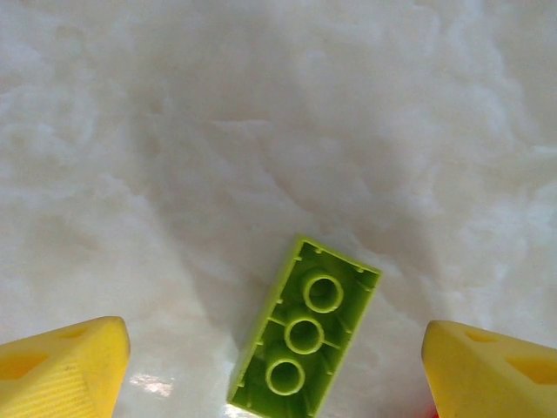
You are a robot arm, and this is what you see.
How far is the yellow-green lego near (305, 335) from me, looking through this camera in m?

0.130m

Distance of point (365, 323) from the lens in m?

0.143m

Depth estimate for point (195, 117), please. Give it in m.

0.138m

